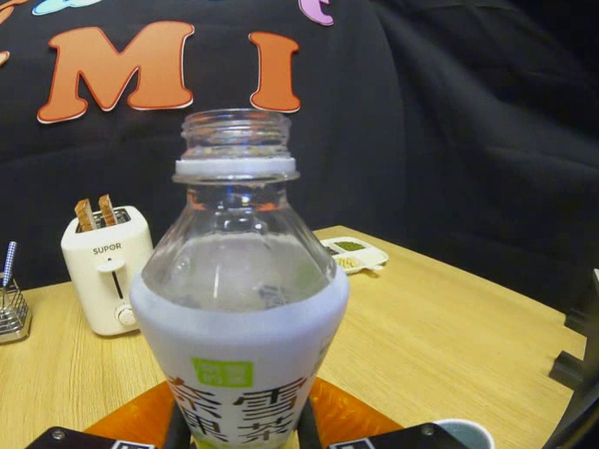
Query: Which is at a greater distance from the camera, the uncapped bottle at (238, 315) or the small white dish at (354, 254)?
Result: That would be the small white dish.
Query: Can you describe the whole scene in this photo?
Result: A gripper holds a clear plastic bottle with a white label and no cap in the foreground. Behind it are a small kitchen appliance with bread sticking out, a dish with food in its sections and a wire basket. A dark cloth hangs at the back, with large orange letters on it.
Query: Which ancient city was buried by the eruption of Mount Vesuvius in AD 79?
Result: Pompeii was buried by the eruption of Mount Vesuvius in AD 79.
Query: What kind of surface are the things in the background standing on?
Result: A light wooden tabletop
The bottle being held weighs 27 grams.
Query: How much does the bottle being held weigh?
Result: The bottle weighs 27 grams.
